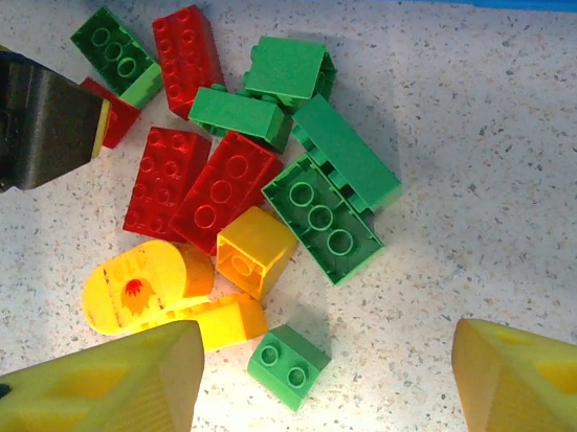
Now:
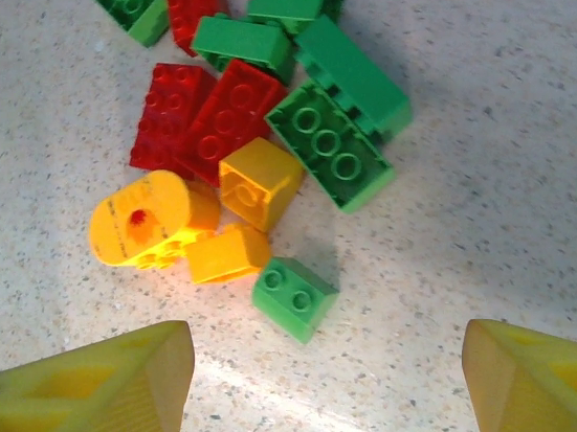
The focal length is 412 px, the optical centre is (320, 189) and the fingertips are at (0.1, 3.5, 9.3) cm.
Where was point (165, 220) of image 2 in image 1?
[162, 290]
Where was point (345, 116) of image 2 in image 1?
[338, 193]
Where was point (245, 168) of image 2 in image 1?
[242, 242]
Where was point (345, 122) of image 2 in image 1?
[338, 199]
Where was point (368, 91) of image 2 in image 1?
[360, 171]
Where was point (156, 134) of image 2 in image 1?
[151, 200]
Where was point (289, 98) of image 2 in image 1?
[285, 172]
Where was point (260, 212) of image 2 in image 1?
[254, 281]
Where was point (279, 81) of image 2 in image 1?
[274, 152]
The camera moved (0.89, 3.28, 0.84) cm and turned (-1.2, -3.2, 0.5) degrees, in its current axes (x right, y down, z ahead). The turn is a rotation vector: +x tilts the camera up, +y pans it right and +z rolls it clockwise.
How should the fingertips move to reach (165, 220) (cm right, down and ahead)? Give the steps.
In image 1: (162, 290)
Lens distortion: small
With the camera's turn undone = (162, 290) rotated by (1.2, 3.2, -0.5) degrees = (189, 280)
Shift in y = 280 − 220 = 60 px
Pixels from centre = 280 − 189 = 91 px
Depth = (focal length × move down − pixels from centre × move ahead) / shift = (412 × 3.28 − 91 × 0.84) / 60 = (1351.36 − 76.44) / 60 = 1274.92 / 60 = 21.2 cm
Right of the camera = (x − centre x) × depth / focal length = (165 − 320) × 21.2 / 412 = -8.0 cm
Down from the camera = (y − centre y) × depth / focal length = (220 − 189) × 21.2 / 412 = 1.6 cm
Offset = (right, down, depth) − fingertips = (-8.0, 1.6, 21.2) − (0.1, 3.5, 9.3) = (-8.1, -1.9, 11.9) cm
Would closing now pinch that exact spot? no
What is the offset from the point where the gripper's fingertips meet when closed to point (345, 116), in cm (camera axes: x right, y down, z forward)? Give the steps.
In image 1: (338, 193)
Lens distortion: small
With the camera's turn undone = (338, 193) rotated by (1.2, 3.2, -0.5) degrees = (361, 184)
Shift in y = 184 − 116 = 68 px
Pixels from centre = 184 − 189 = -5 px
Depth = (focal length × move down − pixels from centre × move ahead) / shift = (412 × 3.28 − (-5) × 0.84) / 68 = (1351.36 − (-4.2)) / 68 = 1355.56 / 68 = 19.9 cm
Right of the camera = (x − centre x) × depth / focal length = (345 − 320) × 19.9 / 412 = 1.2 cm
Down from the camera = (y − centre y) × depth / focal length = (116 − 189) × 19.9 / 412 = -3.5 cm
Offset = (right, down, depth) − fingertips = (1.2, -3.5, 19.9) − (0.1, 3.5, 9.3) = (1.1, -7.0, 10.6) cm
Would closing now pinch that exact spot? no
